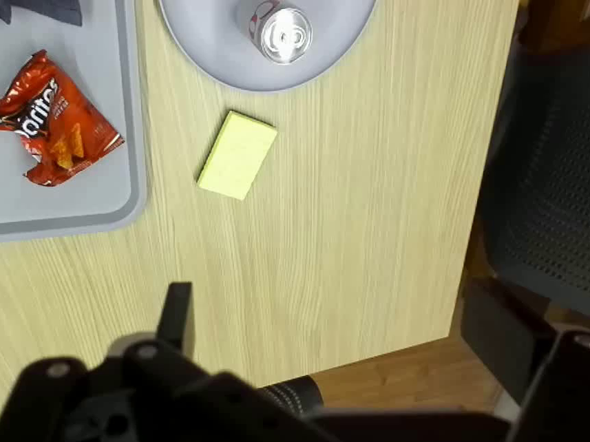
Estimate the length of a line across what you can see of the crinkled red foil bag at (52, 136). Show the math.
Real span: about 11.8 cm
Opposite edges: (9, 88), (83, 170)
Span in the image = sqrt((83 - 9)^2 + (170 - 88)^2) = 110 px
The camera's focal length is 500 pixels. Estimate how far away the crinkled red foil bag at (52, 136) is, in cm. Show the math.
Depth = focal length * real span / span in the image = 500 * 11.8 / 110 = 53.6 cm
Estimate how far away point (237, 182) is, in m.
0.69
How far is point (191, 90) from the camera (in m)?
0.62
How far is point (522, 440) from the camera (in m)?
0.08
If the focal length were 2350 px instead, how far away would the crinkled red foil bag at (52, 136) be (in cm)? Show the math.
Depth = focal length * real span / span in the image = 2350 * 11.8 / 110 = 252.1 cm
